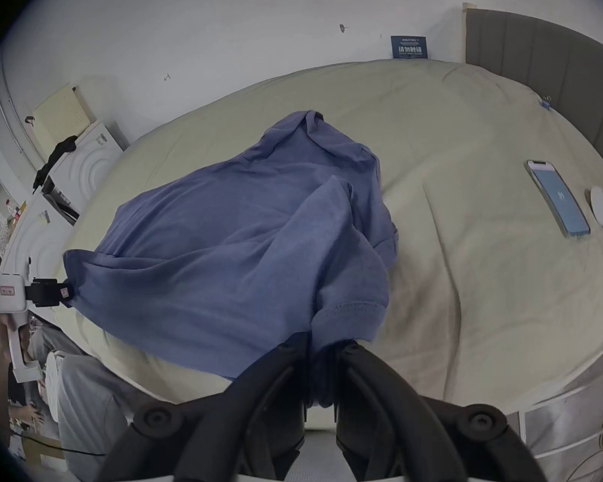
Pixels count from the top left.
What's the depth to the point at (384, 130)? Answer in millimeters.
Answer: The camera is 304 millimeters from the point at (384, 130).
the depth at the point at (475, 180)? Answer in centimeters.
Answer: Estimated at 20.3 centimeters.
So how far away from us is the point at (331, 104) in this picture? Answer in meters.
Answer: Roughly 0.413 meters from the viewpoint.
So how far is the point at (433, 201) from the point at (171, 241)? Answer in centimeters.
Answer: Best guess: 34.7 centimeters.
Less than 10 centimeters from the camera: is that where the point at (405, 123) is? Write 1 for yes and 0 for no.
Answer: 0
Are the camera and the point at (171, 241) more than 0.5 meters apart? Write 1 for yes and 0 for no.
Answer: 0
